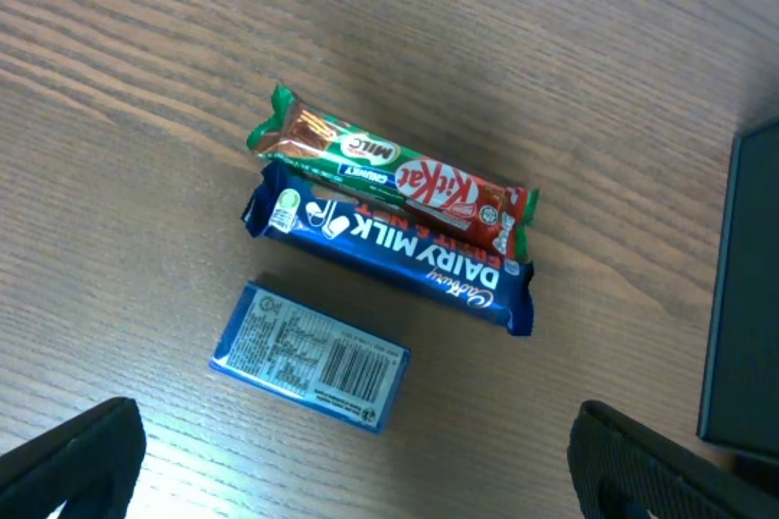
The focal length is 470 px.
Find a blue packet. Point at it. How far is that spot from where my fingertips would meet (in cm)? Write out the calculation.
Where the fingertips would meet: pixel (347, 426), depth ≈ 9.5 cm
Blue packet: pixel (289, 351), depth ≈ 19.3 cm
Ahead = object depth - fingertip depth = 19.3 - 9.5 = 9.8 cm
Right of the fingertips ≈ -2.5 cm
Down from the fingertips ≈ 0.4 cm
Straight-line distance = √(ahead² + right² + down²) = √(9.8² + (-2.5)² + 0.4²) = 10.1 cm
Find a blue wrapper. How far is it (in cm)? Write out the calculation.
Position in the image: (341, 229)
Edge pixels: (254, 194), (532, 307)
Apparent size = √((532 - 254)² + (307 - 194)²) = 300 px
Physical size ≈ 13.9 cm
Depth = focal length · physical size / apparent size = 470 · 13.9 / 300 = 21.8 cm
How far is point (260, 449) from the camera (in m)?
0.21
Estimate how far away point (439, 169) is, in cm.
22.1
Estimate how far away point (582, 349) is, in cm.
23.8
